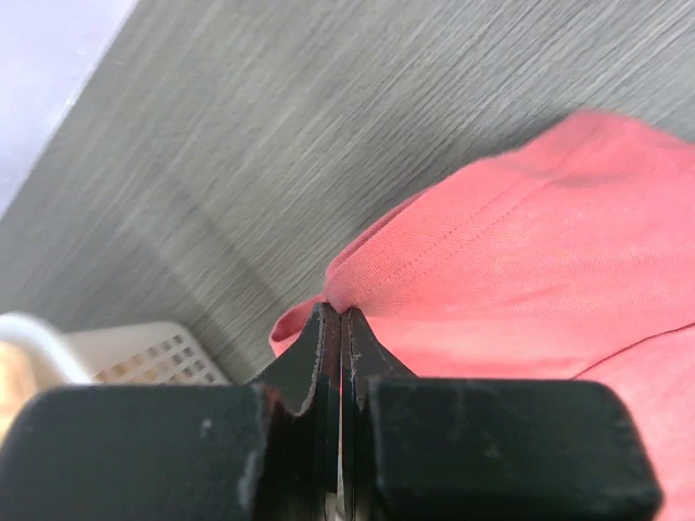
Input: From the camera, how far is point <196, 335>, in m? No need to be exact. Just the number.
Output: 0.29
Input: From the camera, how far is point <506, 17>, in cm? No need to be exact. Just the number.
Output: 20
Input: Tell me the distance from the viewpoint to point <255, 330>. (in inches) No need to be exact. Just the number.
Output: 11
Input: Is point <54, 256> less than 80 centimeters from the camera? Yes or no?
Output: yes
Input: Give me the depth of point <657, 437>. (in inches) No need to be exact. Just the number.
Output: 8
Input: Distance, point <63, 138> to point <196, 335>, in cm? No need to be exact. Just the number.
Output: 16
